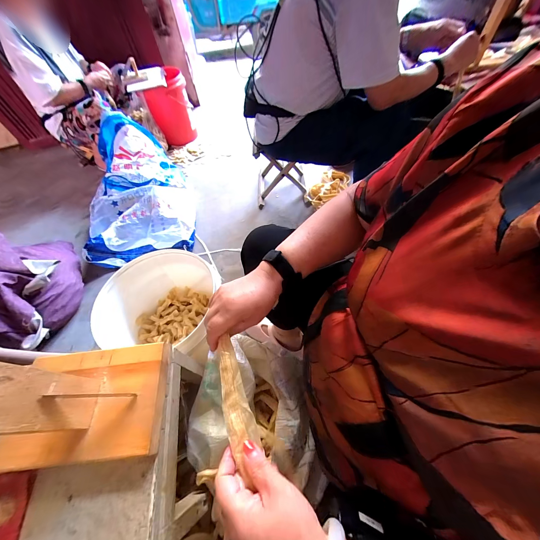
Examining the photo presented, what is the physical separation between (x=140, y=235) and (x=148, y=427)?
994 millimetres

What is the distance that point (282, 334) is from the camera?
693 mm

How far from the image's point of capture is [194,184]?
134.5 cm

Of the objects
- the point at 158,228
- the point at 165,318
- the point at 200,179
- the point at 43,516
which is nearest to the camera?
the point at 43,516

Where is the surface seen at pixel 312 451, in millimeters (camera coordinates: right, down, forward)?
(80, 343, 435)

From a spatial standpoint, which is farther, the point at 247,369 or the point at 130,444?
the point at 247,369

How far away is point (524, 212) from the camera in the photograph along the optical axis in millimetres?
152

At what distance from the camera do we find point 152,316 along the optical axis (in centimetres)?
72.1

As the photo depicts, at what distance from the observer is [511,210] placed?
16.0 cm

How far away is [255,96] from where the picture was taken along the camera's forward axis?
2.678ft

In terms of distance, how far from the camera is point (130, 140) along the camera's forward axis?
114.4cm

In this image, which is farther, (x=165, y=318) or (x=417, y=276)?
(x=165, y=318)

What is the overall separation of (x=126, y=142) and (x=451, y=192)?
1395mm

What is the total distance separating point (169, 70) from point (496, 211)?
6.297 ft

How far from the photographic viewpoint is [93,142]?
1319mm

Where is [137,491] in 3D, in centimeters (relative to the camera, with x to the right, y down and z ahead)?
(-16.4, 27.3, 28.4)

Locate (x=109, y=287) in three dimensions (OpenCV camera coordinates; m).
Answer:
(-0.426, 0.047, 0.612)

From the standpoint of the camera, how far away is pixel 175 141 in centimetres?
161.2

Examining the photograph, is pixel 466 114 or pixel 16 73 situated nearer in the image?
pixel 466 114

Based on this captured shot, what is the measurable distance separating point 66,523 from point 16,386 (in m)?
0.20

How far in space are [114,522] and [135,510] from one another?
2.5 centimetres

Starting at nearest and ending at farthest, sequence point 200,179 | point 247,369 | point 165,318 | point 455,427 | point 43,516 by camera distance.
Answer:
point 455,427, point 43,516, point 247,369, point 165,318, point 200,179

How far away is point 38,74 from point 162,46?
913 mm
